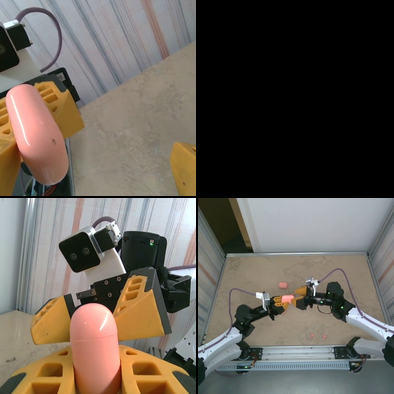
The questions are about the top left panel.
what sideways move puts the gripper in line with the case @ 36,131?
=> left 2.9 centimetres
